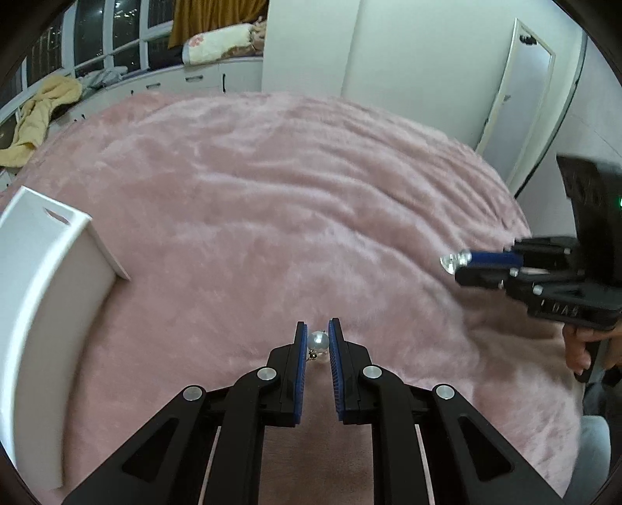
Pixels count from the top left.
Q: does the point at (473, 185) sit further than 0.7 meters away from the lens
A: No
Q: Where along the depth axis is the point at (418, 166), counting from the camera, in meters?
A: 0.343 meters
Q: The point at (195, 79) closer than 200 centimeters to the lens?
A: Yes
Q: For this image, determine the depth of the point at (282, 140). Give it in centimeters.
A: 34.7 centimeters
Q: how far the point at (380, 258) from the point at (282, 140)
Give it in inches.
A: 10.1 inches
